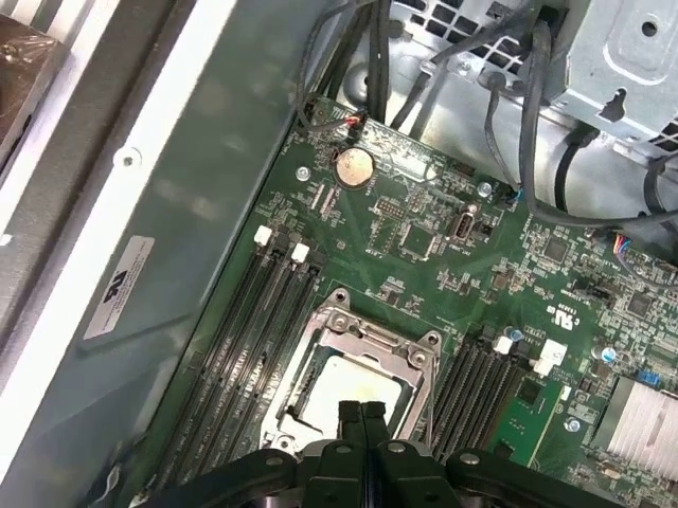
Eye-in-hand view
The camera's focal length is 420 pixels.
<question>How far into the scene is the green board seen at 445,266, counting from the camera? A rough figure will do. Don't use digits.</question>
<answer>twenty-three centimetres</answer>
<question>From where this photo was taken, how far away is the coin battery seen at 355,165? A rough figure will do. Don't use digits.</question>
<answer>twenty-two centimetres</answer>
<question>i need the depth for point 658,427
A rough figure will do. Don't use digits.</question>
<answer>twenty-three centimetres</answer>
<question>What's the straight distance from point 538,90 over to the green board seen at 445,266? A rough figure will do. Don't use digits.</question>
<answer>ten centimetres</answer>
